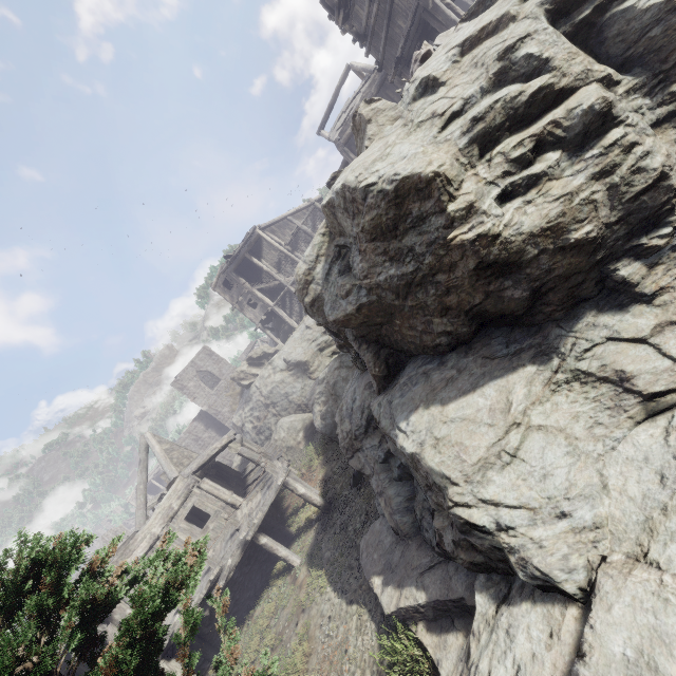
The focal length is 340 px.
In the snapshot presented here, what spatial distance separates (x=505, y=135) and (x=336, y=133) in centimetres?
2240

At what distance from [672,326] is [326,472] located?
15.0 metres

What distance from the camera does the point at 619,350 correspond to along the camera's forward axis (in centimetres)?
427

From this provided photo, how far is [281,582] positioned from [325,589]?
3716 millimetres

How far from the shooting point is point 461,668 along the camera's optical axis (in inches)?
181

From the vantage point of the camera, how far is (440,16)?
1188 cm

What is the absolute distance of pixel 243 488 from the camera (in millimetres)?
17734

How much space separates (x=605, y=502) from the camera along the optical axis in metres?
3.76

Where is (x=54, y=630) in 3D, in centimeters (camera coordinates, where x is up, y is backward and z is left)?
(-522, -604, 507)

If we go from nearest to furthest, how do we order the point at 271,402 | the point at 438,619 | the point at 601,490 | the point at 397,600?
the point at 601,490 → the point at 438,619 → the point at 397,600 → the point at 271,402

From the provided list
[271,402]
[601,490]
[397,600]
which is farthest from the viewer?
[271,402]

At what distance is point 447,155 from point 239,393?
39.4 meters

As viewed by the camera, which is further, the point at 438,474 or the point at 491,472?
the point at 438,474

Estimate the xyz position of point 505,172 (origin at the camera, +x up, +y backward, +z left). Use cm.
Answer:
(220, -451, -223)

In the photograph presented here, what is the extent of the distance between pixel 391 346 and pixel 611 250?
390 centimetres

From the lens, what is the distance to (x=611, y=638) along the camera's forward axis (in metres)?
2.96

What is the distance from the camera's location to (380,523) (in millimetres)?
8781

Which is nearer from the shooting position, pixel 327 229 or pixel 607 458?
pixel 607 458

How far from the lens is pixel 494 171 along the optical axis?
4.55 metres

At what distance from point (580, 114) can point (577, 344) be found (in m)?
2.87

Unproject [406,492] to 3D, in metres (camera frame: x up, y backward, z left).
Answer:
(-3.58, -7.83, -1.58)

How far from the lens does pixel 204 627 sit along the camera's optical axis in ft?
44.7

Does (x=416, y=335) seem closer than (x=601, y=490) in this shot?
No
